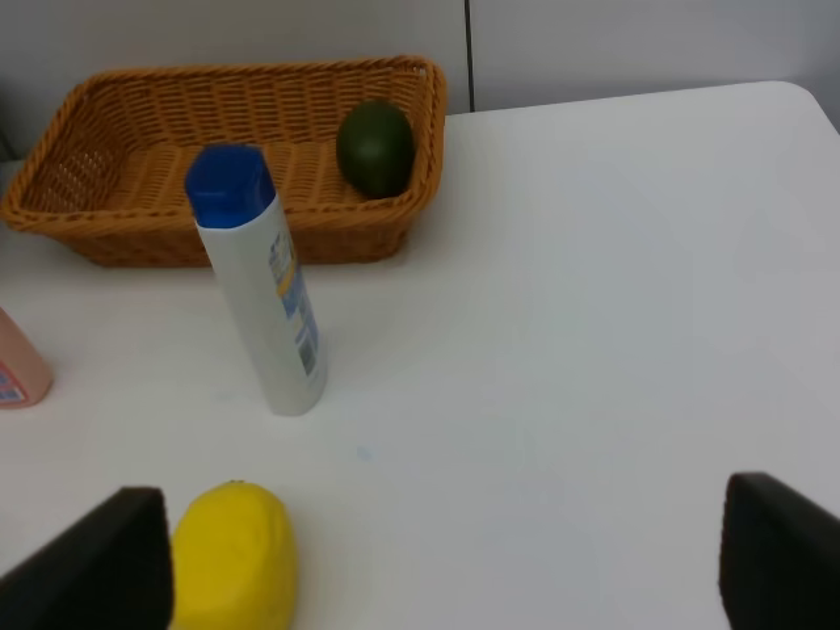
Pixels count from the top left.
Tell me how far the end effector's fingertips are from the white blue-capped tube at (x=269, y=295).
It's 293 mm.
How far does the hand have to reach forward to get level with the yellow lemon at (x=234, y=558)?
Still 190 mm.
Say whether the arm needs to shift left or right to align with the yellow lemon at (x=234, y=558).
Left, no doubt.
